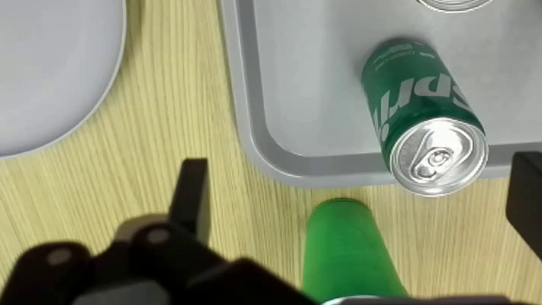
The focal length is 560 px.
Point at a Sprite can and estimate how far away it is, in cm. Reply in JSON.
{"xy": [424, 119], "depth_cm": 29.8}
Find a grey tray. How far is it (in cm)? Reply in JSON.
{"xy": [315, 1], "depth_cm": 37.4}
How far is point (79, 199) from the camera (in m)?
0.470
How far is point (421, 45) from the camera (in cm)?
38.0
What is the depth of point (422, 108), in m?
0.306
